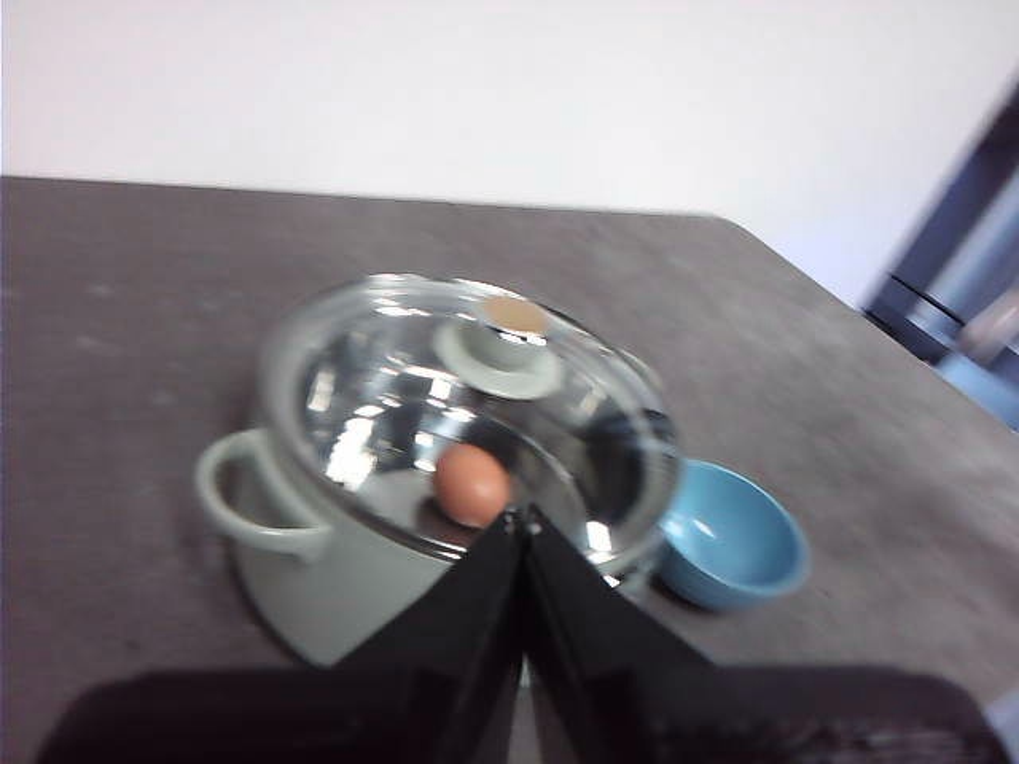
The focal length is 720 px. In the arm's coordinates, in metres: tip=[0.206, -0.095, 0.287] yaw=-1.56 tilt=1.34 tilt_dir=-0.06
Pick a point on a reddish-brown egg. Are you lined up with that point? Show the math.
Reddish-brown egg: pixel (473, 483)
Where the gripper would land if lowered vertically: below the picture
Offset right in the picture ≈ 0.031 m
Offset up in the picture ≈ 0.237 m
Picture right, in the arm's axes = (cos(yaw), sin(yaw)) = (cos(-1.56), sin(-1.56)) = (0.011, -1.000)
Picture up, in the arm's axes = (-sin(yaw), cos(yaw)) = (1.000, 0.011)
Move = offset right * picture right + offset up * picture up = 0.031 * (0.011, -1.000) + 0.237 * (1.000, 0.011) = (0.237, -0.028) m
Goal = tip + move = (0.206, -0.095) + (0.237, -0.028) = (0.443, -0.123) m
Distance to move = sqrt(0.237^2 + (-0.028)^2) = 0.239 m
Lined up (within 0.02 m)? 0.239 >= 0.02, so no
